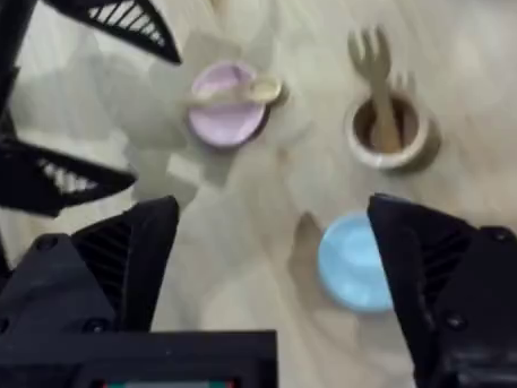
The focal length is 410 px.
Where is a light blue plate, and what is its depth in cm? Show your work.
Position in the image: (350, 259)
Edge pixels: (337, 220), (362, 311)
Size in pixels = √((362 - 337)² + (311 - 220)²) = 94 px
Actual size ≈ 7.8 cm
Depth = focal length × actual size / size in pixels = 410 × 7.8 / 94 = 34.0 cm
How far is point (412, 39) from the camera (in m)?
0.331
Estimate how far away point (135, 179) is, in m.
0.328
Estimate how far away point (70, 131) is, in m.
0.457
